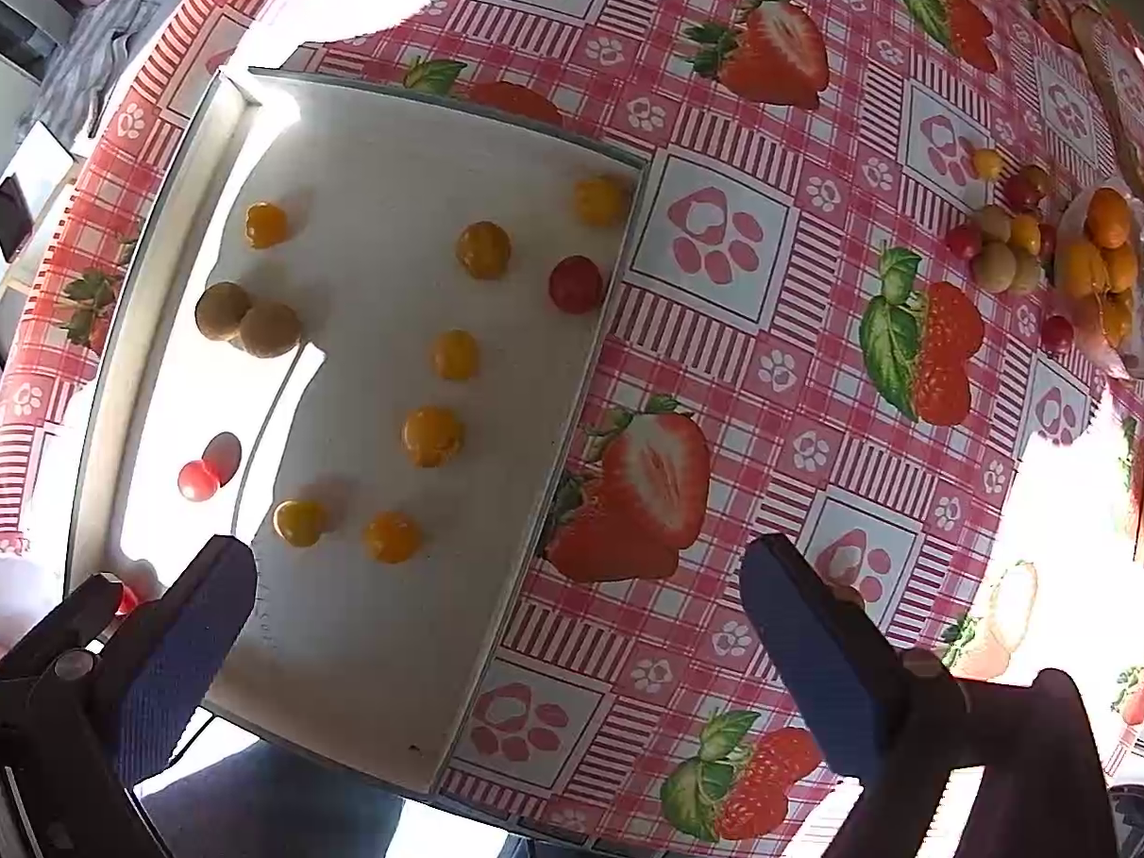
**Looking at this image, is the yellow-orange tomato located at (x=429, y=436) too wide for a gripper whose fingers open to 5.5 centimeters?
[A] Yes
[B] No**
B

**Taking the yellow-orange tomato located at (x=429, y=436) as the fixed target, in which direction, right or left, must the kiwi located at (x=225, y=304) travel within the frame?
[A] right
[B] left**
A

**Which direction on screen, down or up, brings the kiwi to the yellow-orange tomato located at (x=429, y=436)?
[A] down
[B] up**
A

